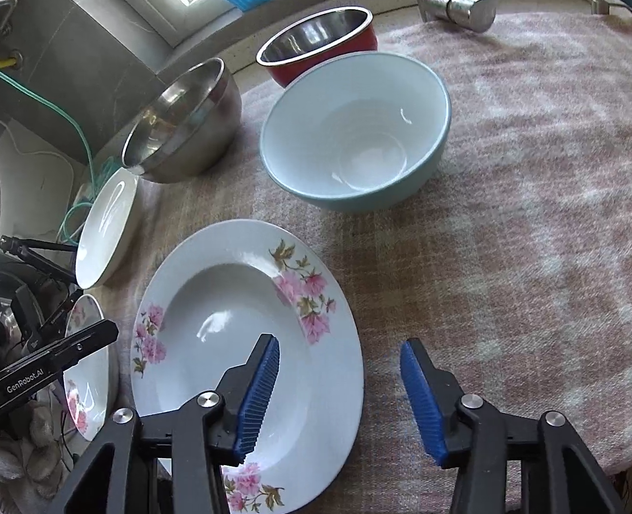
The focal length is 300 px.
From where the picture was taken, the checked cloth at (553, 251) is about thirteen centimetres away.
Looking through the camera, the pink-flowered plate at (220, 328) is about twenty centimetres away.
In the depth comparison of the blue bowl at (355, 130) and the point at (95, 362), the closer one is the blue bowl at (355, 130).
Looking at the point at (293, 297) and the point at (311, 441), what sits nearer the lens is the point at (311, 441).
